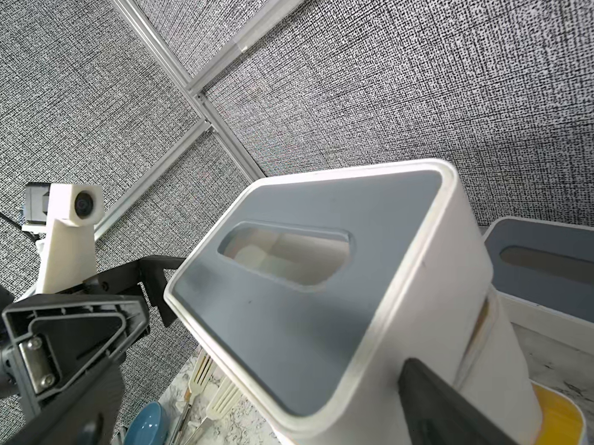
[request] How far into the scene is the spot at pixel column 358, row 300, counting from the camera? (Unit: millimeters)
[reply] 117 mm.
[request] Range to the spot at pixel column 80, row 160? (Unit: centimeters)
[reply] 63 cm.
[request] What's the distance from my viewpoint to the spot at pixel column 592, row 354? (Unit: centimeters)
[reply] 37 cm.
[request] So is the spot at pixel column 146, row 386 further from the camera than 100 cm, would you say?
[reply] No.
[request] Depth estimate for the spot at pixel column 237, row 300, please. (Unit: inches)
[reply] 6 in.
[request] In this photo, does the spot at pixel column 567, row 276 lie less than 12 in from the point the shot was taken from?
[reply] No.
